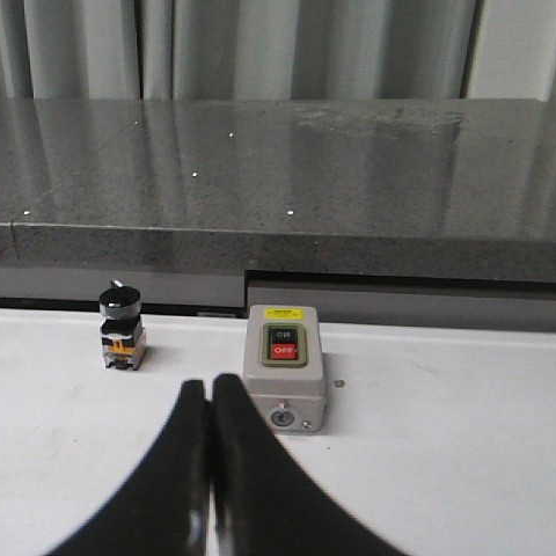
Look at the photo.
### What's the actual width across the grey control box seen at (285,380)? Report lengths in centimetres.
5.7 cm.

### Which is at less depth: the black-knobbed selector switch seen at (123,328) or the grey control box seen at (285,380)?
The grey control box.

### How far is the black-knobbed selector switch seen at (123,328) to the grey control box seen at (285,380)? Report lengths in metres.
0.147 m.

